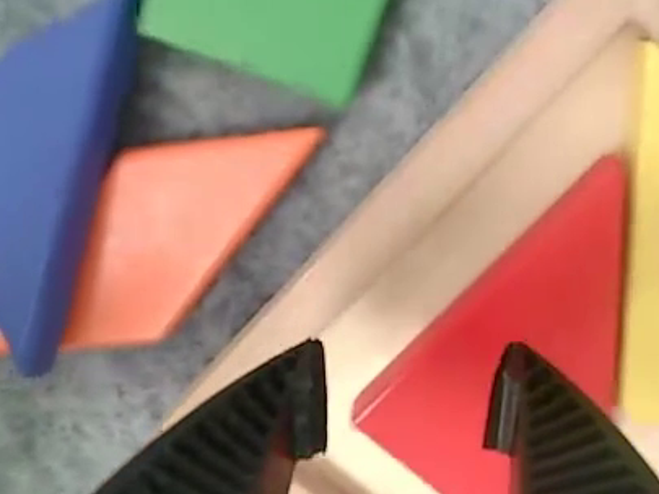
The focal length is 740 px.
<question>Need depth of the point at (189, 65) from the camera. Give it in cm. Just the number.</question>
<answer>13.4</answer>
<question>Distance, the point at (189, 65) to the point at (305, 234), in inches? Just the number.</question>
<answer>1.5</answer>
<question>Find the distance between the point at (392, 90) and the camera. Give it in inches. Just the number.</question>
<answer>5.2</answer>
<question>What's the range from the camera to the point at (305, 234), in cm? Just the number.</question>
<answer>14.3</answer>
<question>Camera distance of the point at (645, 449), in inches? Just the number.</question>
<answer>6.0</answer>
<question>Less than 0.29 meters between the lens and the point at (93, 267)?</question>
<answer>yes</answer>
